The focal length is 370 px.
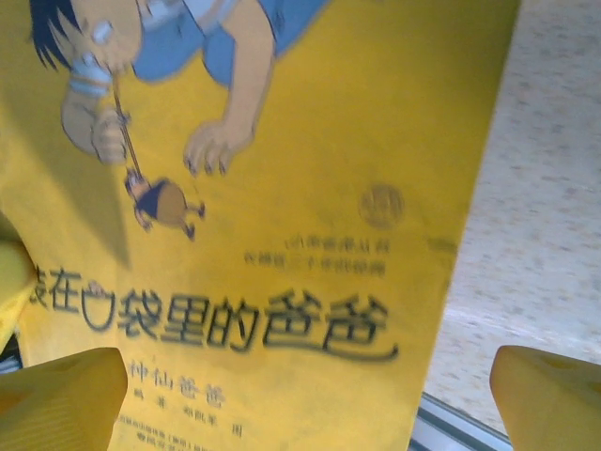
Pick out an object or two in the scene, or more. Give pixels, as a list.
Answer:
- cartoon cover (282, 188)

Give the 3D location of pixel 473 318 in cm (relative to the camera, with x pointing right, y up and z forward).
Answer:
(10.6, -5.5, 22.6)

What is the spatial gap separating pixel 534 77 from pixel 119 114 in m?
0.192

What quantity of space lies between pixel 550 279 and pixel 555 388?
142 millimetres

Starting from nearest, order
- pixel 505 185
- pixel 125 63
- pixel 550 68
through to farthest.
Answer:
pixel 125 63 → pixel 550 68 → pixel 505 185

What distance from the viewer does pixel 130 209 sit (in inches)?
3.92

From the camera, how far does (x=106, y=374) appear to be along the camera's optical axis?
0.086 metres

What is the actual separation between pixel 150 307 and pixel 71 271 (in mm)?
30

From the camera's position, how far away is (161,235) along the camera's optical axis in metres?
0.099

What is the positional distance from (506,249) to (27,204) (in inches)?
8.66

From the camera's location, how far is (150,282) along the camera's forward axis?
0.103m

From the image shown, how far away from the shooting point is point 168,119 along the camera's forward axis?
9.2cm

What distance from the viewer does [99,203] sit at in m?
0.102

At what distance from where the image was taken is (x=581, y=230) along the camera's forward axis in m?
0.175

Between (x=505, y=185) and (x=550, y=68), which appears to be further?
(x=505, y=185)

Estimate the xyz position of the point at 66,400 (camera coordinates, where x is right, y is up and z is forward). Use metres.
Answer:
(-0.047, -0.034, 0.072)

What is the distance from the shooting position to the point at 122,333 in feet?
0.362

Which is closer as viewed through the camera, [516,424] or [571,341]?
[516,424]
